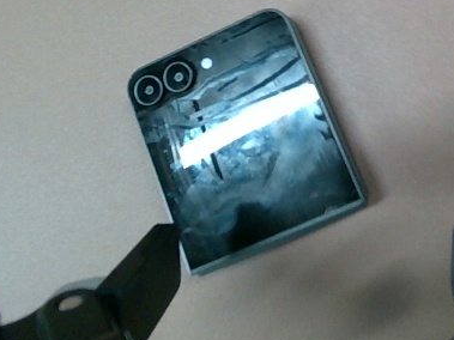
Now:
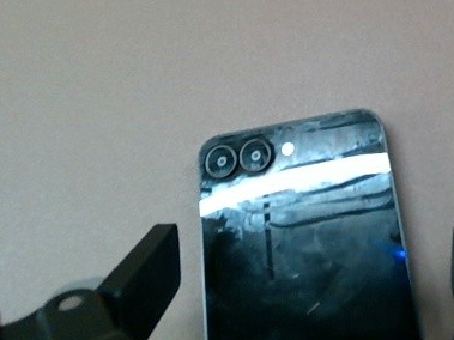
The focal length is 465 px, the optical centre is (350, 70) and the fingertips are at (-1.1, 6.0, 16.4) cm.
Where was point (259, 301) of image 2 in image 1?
[214, 200]
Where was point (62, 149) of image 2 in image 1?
[5, 117]
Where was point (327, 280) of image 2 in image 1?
[269, 168]
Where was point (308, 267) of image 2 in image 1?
[250, 161]
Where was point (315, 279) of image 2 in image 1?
[259, 169]
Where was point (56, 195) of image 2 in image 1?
[14, 160]
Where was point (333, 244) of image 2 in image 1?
[267, 136]
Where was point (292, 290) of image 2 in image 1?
[241, 183]
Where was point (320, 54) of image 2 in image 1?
out of view
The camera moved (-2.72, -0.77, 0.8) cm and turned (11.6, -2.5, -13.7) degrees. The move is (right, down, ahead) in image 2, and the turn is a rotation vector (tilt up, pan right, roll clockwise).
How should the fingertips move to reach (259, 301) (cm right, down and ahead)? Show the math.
Match in image 1: (214, 200)
Lens distortion: small
With the camera's turn undone = (214, 200) rotated by (-11.6, 2.5, 13.7) degrees = (186, 268)
Disparity in x = 186 - 259 = -73 px
Pixels from centre = 186 - 350 = -164 px
Depth = (focal length * move right - pixels from centre * move ahead) / disparity = (465 * (-2.72) - (-164) * 0.8) / (-73) = (-1264.8 - (-131.2)) / (-73) = -1133.6 / (-73) = 15.5 cm
Right of the camera = (x - centre x) * depth / focal length = (259 - 350) * 15.5 / 465 = -3.0 cm
Down from the camera = (y - centre y) * depth / focal length = (301 - 70) * 15.5 / 465 = 7.7 cm
Offset = (right, down, depth) - fingertips = (-3.0, 7.7, 15.5) - (-1.1, 6.0, 16.4) = (-1.9, 1.7, -0.9) cm
Is that point where the fingertips would close? maybe
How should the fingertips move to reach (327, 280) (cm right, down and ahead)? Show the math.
Match in image 1: (269, 168)
Lens distortion: small
With the camera's turn undone = (269, 168) rotated by (-11.6, 2.5, 13.7) degrees = (252, 249)
Disparity in x = 252 - 327 = -75 px
Pixels from centre = 252 - 350 = -98 px
Depth = (focal length * move right - pixels from centre * move ahead) / disparity = (465 * (-2.72) - (-98) * 0.8) / (-75) = (-1264.8 - (-78.4)) / (-75) = -1186.4 / (-75) = 15.8 cm
Right of the camera = (x - centre x) * depth / focal length = (327 - 350) * 15.8 / 465 = -0.8 cm
Down from the camera = (y - centre y) * depth / focal length = (280 - 70) * 15.8 / 465 = 7.1 cm
Offset = (right, down, depth) - fingertips = (-0.8, 7.1, 15.8) - (-1.1, 6.0, 16.4) = (0.3, 1.1, -0.6) cm
Is that point where the fingertips would close? maybe
